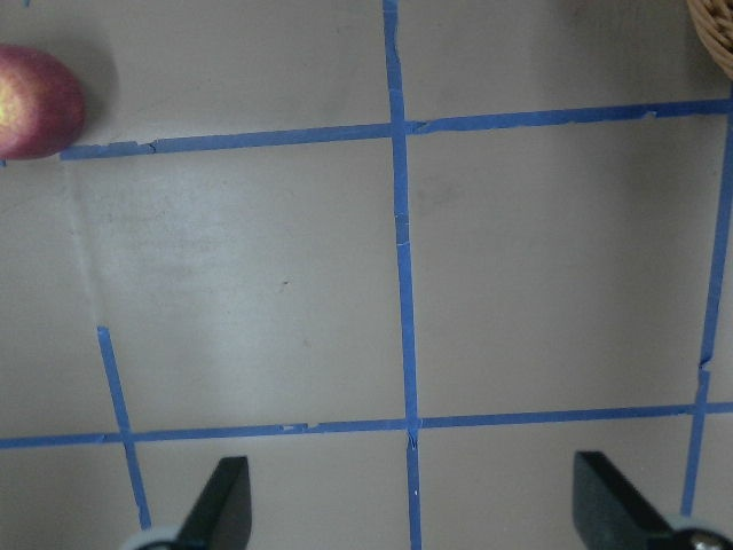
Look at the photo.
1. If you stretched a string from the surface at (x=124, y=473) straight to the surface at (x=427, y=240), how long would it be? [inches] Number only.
13.2
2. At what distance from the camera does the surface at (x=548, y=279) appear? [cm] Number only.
40.9
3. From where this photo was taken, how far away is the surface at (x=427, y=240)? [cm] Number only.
40.2
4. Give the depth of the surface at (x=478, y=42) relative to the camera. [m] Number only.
0.362
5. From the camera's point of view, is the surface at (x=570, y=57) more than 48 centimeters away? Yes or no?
no
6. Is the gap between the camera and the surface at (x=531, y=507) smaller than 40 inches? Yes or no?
yes
